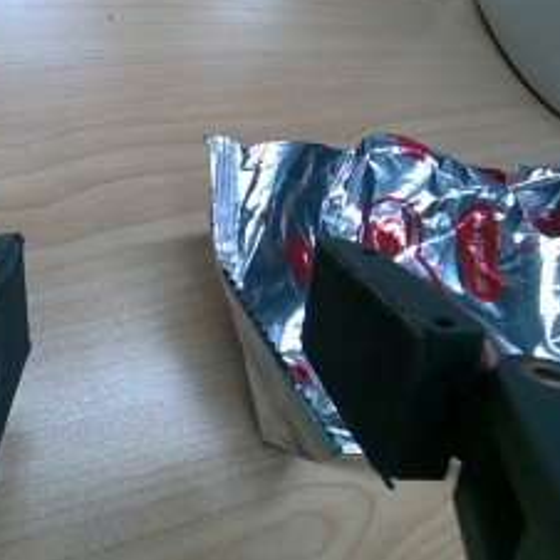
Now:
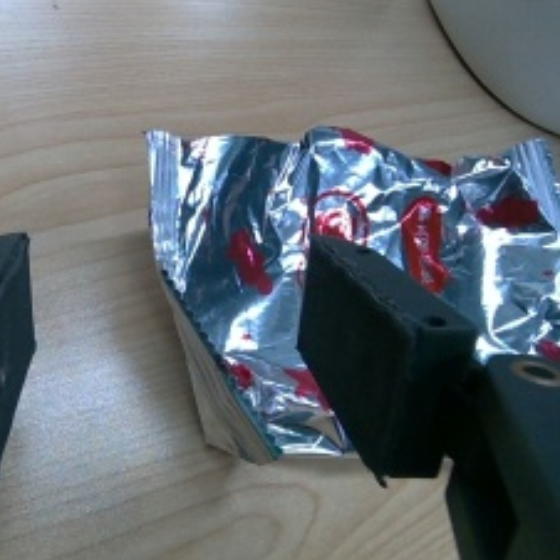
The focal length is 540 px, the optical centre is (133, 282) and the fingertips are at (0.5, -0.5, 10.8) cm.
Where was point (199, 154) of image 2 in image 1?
[258, 159]
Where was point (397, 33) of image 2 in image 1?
[447, 43]
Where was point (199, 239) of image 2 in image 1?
[258, 242]
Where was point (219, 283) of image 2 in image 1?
[275, 285]
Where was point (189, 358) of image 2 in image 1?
[248, 356]
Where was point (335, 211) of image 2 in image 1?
[390, 217]
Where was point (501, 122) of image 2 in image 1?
[558, 132]
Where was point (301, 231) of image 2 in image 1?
[355, 236]
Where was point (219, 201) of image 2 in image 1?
[277, 205]
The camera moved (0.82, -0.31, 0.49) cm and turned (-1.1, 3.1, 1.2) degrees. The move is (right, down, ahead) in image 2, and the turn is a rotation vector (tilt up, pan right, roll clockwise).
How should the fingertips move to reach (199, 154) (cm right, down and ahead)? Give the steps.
In image 1: (258, 159)
Lens distortion: small
Corrected for the turn = (258, 159) rotated by (1.1, -3.1, -1.2) degrees = (225, 147)
Disparity in x = 225 − 199 = 26 px
Pixels from centre = 225 − 133 = 92 px
Depth = (focal length × move right − pixels from centre × move ahead) / disparity = (540 × 0.82 − 92 × 0.49) / 26 = (442.8 − 45.08) / 26 = 397.72 / 26 = 15.3 cm
Right of the camera = (x − centre x) × depth / focal length = (199 − 133) × 15.3 / 540 = 1.9 cm
Down from the camera = (y − centre y) × depth / focal length = (154 − 282) × 15.3 / 540 = -3.6 cm
From the fingertips = (right, down, depth) − fingertips = (1.9, -3.6, 15.3) − (0.5, -0.5, 10.8) = (1.4, -3.1, 4.5) cm
Between the fingers? no
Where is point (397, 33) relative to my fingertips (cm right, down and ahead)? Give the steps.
In image 1: (447, 43)
Lens distortion: small, but the shift is too small to rely on once the turn is undone
Depth ≈ 28.4 cm
Right of the camera ≈ 14.0 cm
Down from the camera ≈ -13.3 cm
From the fingertips = (right, down, depth) − fingertips = (14.0, -13.3, 28.4) − (0.5, -0.5, 10.8) = (13.5, -12.8, 17.6) cm
Between the fingers? no
